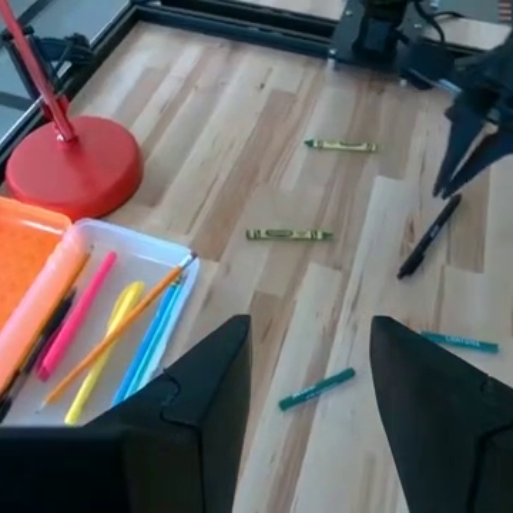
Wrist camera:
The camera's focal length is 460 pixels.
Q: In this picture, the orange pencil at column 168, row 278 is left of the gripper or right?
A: Left.
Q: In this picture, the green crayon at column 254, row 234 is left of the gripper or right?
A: Left.
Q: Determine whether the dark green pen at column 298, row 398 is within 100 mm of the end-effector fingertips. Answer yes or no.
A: No.
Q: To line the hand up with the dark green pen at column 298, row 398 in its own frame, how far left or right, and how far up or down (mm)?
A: Right by 9 mm / down by 194 mm.
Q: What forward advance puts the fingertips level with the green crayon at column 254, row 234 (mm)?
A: 379 mm.
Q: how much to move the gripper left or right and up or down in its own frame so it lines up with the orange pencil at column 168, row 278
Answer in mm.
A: Left by 114 mm / down by 113 mm.
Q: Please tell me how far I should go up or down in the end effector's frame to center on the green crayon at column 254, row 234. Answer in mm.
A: Down by 88 mm.
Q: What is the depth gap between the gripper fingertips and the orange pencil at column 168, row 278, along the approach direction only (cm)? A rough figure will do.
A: 32 cm.
